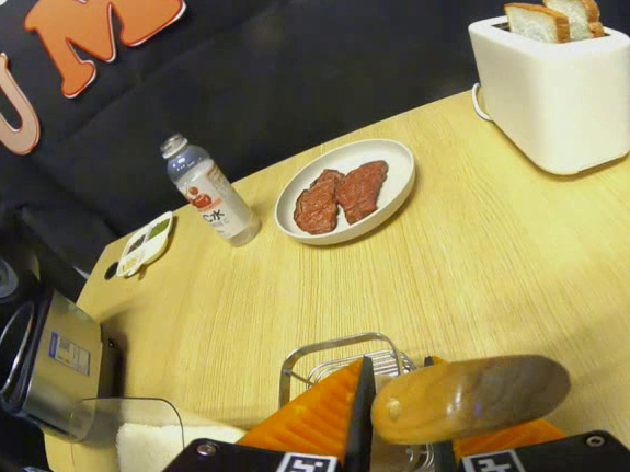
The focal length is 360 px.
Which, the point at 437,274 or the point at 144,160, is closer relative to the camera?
the point at 437,274

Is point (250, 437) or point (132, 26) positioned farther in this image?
point (132, 26)

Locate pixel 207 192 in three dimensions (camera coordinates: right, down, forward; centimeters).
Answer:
(-14.6, -6.3, 45.6)

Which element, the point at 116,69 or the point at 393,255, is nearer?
the point at 393,255

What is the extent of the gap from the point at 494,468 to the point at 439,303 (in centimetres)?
23.3

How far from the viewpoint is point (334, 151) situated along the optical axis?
51.6 centimetres

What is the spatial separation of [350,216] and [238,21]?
17.86 inches

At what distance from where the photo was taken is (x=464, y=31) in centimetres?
49.4

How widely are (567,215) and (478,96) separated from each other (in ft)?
1.135

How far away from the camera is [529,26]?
240 millimetres

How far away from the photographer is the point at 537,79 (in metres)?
0.231

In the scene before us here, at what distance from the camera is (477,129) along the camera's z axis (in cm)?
44.0

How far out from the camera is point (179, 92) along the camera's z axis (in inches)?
24.01

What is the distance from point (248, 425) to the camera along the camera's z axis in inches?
11.32

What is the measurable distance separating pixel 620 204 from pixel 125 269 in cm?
83.6

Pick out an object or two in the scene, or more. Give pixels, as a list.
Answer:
- wire chopstick holder [334, 356]

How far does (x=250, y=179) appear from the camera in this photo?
68.7 centimetres

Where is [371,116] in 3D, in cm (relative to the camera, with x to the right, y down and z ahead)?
(10.4, -26.1, 63.9)
